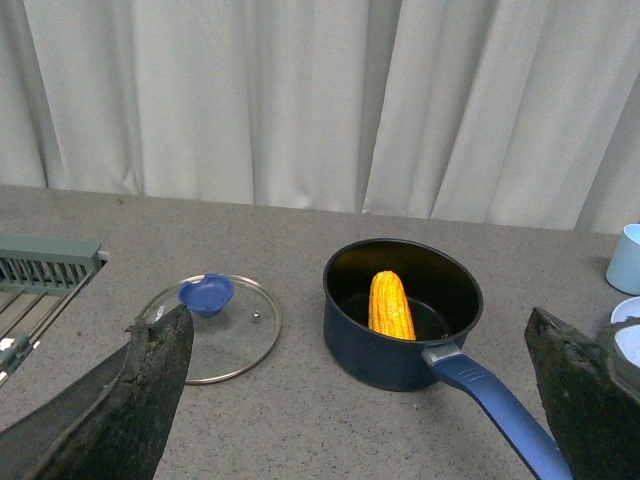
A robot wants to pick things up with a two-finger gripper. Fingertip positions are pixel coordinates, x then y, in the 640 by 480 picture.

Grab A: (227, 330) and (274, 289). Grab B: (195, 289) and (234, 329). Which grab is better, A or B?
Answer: B

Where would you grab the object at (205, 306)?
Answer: [[171, 312], [243, 301]]

